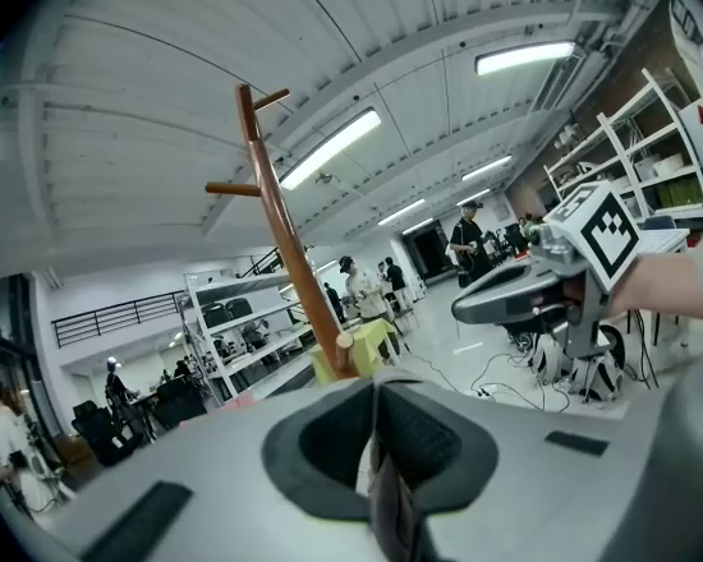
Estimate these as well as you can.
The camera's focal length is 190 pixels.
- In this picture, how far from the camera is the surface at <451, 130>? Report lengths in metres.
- 2.2 m
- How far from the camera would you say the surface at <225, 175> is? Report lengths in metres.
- 1.7 m
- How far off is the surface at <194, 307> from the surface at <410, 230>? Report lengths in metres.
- 4.8 m
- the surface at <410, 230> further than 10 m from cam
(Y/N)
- N
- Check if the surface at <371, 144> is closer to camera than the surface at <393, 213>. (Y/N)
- Y
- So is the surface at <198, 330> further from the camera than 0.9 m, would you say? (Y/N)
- Y
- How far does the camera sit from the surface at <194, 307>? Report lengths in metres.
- 1.5 m
